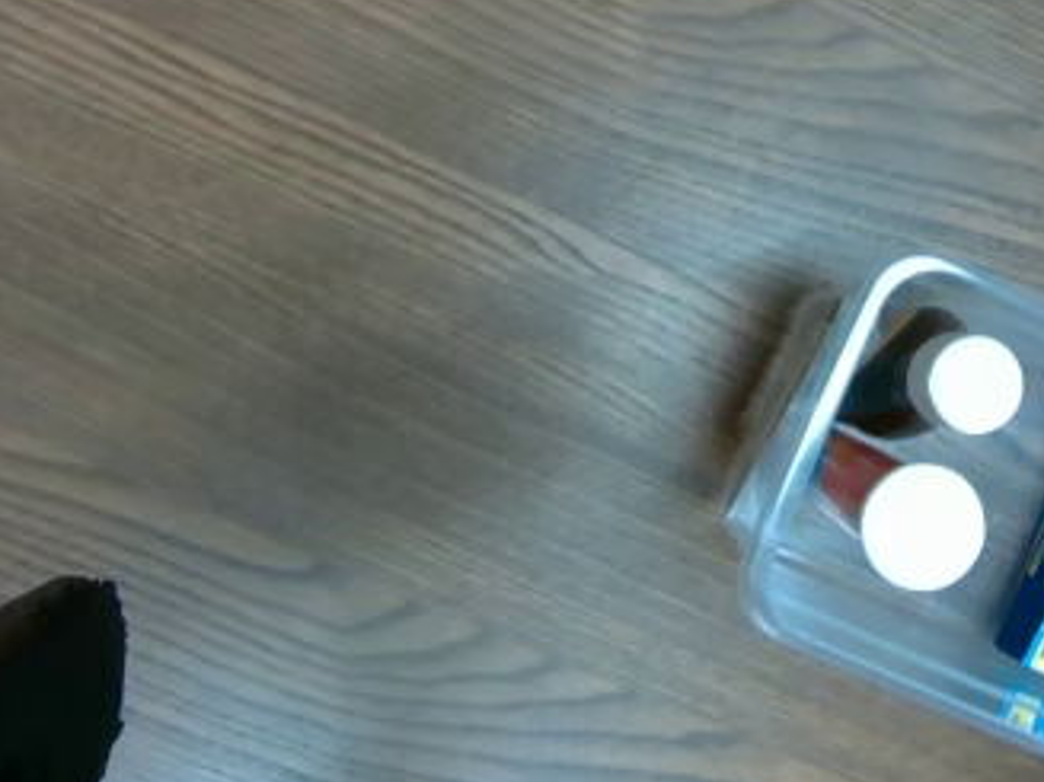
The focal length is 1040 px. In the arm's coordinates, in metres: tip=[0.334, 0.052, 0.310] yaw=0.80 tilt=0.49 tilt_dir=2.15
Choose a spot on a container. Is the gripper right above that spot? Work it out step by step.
Container: at (786, 509)
Going straight down, the gripper lands at: (519, 374)
Offset right in the picture ≈ 0.082 m
Offset up in the picture ≈ -0.034 m
Picture right, in the arm's axes = (cos(yaw), sin(yaw)) = (cos(0.80), sin(0.80)) = (0.697, 0.717)
Picture up, in the arm's axes = (-sin(yaw), cos(yaw)) = (-0.717, 0.697)
Move = offset right · picture right + offset up · picture up = 0.082 · (0.697, 0.717) + (-0.034) · (-0.717, 0.697) = (0.082, 0.035) m
New position = tip + move = (0.334, 0.052) + (0.082, 0.035) = (0.416, 0.087) m
Distance to move = √(0.082² + 0.035²) = 0.089 m
Lined up (within 0.02 m)? 0.089 ≥ 0.02, so no
